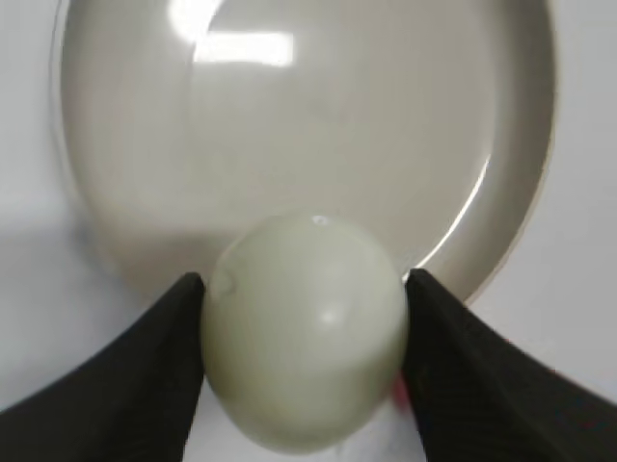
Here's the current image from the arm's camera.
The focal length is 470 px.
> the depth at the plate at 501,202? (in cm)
roughly 21.7cm
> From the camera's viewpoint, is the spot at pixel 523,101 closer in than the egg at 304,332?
no
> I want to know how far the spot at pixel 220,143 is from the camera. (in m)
roughly 0.196m
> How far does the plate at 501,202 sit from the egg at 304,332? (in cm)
roughly 15.3cm
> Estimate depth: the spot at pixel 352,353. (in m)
roughly 0.096m
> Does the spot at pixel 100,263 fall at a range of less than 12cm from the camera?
no
